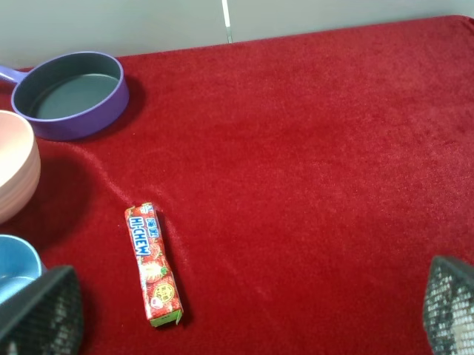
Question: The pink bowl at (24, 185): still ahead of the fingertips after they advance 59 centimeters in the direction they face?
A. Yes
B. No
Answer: B. No

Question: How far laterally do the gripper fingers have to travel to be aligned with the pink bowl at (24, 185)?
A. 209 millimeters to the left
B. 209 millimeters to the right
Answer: A. 209 millimeters to the left

